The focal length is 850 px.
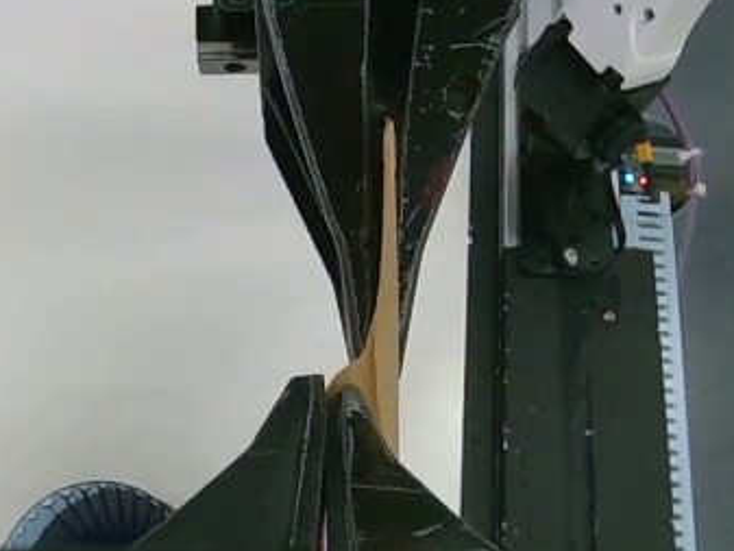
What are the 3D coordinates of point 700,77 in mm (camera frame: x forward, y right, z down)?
(725, 276, -164)

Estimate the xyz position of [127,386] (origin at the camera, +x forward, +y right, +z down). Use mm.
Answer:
(596, -171, 79)

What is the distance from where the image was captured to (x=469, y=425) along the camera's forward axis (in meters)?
0.601

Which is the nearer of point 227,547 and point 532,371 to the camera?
point 227,547

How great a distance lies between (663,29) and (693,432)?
27.7 centimetres

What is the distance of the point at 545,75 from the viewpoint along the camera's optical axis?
1.854 ft

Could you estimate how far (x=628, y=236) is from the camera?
663 mm

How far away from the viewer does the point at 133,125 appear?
0.680 m

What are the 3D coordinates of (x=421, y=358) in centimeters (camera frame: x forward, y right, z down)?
(61.9, 3.9, 6.0)

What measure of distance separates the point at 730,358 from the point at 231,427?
36.3 cm

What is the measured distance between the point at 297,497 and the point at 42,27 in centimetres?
71.5

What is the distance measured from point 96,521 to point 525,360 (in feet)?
1.046

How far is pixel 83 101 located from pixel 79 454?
0.950ft

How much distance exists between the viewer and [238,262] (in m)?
0.638

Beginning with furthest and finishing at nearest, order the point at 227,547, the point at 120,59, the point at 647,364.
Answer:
the point at 120,59 → the point at 647,364 → the point at 227,547

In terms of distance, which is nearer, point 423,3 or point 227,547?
point 227,547

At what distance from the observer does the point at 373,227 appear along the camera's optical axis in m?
0.192

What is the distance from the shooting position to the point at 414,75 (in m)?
0.174

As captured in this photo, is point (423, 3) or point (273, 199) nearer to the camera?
point (423, 3)

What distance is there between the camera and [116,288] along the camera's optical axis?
0.624 m

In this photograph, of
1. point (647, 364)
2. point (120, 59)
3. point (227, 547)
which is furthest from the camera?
point (120, 59)

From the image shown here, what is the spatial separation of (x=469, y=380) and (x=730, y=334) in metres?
0.197

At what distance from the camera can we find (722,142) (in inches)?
27.59
